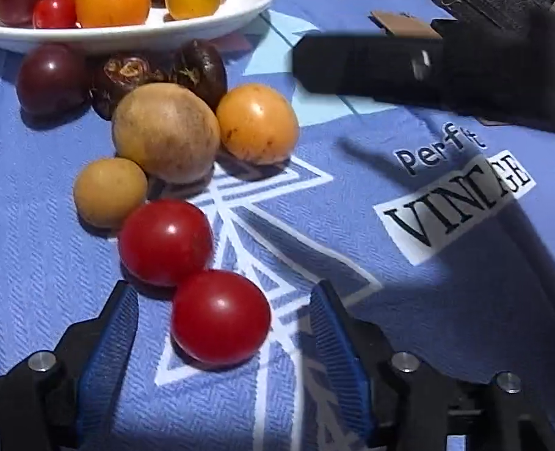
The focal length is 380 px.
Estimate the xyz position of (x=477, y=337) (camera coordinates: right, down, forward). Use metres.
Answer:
(0.092, 0.051, 0.148)

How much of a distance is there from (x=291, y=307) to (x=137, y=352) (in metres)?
0.058

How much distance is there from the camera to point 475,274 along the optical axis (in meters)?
0.169

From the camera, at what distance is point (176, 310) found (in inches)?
4.25

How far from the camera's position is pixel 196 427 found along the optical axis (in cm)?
10.5

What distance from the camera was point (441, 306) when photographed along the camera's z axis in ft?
0.502

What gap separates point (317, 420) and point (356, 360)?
4.7 cm

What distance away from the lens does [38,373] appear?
0.064 meters

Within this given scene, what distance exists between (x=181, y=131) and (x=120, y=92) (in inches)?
2.27

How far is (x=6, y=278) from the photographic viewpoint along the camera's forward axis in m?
0.113

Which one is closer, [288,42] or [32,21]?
[32,21]

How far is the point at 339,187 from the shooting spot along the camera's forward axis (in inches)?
7.21

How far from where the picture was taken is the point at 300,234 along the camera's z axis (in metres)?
0.161

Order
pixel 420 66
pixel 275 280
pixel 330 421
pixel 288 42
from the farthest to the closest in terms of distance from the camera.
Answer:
pixel 288 42, pixel 275 280, pixel 330 421, pixel 420 66

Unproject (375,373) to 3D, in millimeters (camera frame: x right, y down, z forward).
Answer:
(23, 33, 77)

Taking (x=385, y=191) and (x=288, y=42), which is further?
(x=288, y=42)

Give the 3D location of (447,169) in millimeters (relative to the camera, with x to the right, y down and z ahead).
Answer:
(105, -32, 211)

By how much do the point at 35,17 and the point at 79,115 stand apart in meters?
0.083

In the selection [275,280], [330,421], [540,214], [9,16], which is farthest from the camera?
[540,214]

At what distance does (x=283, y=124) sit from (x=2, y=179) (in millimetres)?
131

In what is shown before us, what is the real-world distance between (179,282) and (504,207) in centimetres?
19.8

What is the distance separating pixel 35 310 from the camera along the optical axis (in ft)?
0.365

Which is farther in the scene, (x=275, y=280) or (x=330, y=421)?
(x=275, y=280)
